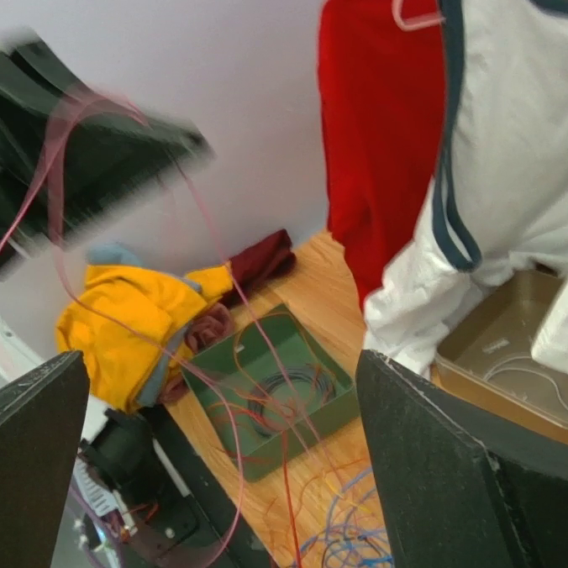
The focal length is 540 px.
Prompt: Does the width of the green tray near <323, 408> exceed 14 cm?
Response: yep

